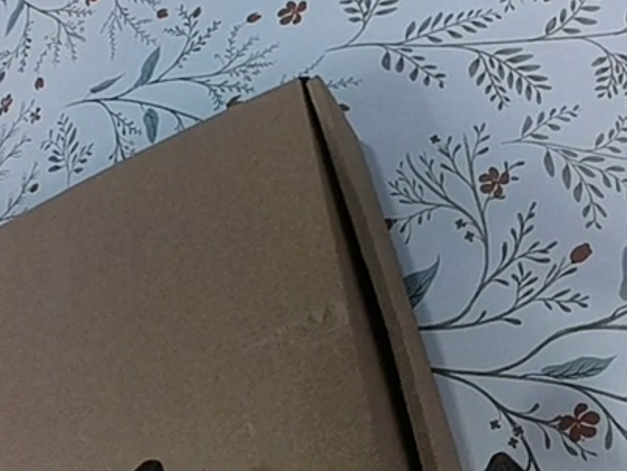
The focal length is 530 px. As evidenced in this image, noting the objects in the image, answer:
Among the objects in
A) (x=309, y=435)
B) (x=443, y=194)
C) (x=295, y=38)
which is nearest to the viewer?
(x=309, y=435)

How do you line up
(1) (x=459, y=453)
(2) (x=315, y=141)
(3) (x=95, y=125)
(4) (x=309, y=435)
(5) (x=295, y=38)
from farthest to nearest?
(3) (x=95, y=125) → (5) (x=295, y=38) → (1) (x=459, y=453) → (2) (x=315, y=141) → (4) (x=309, y=435)

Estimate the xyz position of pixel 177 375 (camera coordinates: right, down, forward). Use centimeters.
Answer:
(-4.4, 4.5, 16.3)

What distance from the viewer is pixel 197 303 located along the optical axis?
0.556 feet

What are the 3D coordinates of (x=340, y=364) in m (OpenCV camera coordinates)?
(0.008, 0.036, 0.145)

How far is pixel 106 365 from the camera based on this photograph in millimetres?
175

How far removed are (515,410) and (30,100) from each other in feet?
1.170

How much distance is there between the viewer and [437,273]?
8.53 inches

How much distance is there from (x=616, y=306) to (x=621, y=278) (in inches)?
0.45

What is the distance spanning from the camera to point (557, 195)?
0.673ft

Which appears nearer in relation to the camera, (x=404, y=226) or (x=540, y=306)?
(x=540, y=306)

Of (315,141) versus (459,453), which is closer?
(315,141)

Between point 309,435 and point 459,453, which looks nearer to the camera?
point 309,435

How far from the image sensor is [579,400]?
0.610 feet

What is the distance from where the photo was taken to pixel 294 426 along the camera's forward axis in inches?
5.62

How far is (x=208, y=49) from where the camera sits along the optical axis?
28.5 centimetres

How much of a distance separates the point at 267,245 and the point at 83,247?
85 millimetres

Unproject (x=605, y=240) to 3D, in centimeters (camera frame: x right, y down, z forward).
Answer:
(11.9, 0.3, 19.5)

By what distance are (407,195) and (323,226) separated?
0.077 meters

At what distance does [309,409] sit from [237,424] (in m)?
0.023

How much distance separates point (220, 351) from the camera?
0.160 metres

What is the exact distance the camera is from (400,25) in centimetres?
24.6

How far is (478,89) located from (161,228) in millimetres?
149
